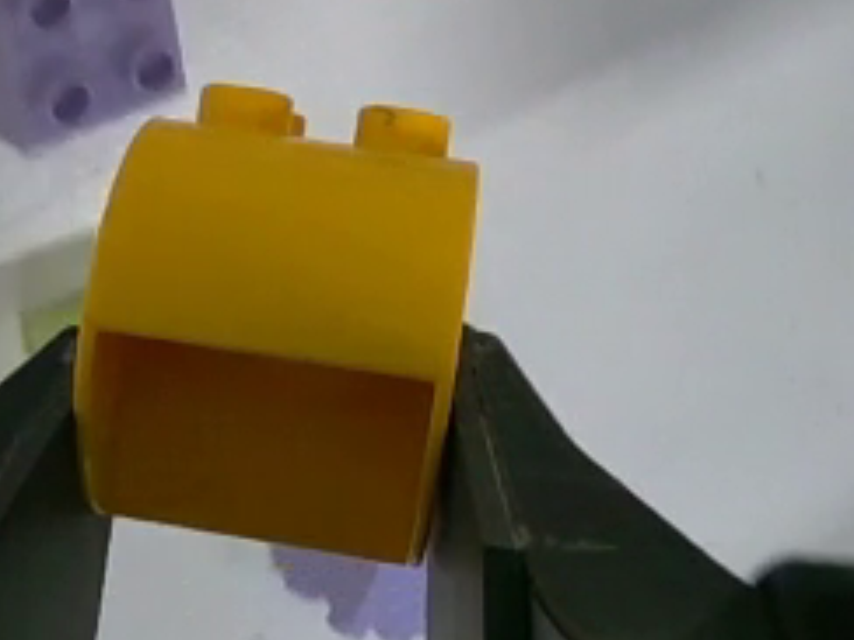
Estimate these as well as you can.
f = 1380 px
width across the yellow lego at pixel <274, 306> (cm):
3
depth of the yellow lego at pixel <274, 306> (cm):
12
